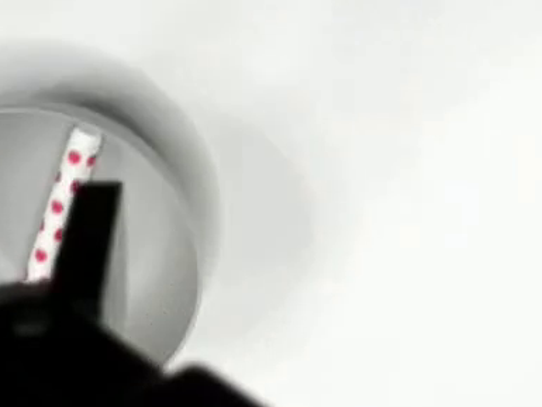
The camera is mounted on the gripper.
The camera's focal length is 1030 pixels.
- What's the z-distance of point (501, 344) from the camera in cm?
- Roughly 59.2 cm.
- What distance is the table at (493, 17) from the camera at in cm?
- Roughly 52.4 cm.
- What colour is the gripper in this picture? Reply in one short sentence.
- The gripper is black.
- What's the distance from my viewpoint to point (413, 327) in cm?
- Roughly 59.3 cm.
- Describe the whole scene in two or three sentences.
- A round, pale container sits on a plain white surface, with a white stick-like item covered in pinkish-red dots inside it. Dark, blurry gripper parts reach in from the lower left. The rest of the surface looks empty.
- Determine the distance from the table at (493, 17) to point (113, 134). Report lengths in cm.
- Roughly 20.0 cm.
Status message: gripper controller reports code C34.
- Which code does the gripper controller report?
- Code C34
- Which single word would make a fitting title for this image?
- Reaching
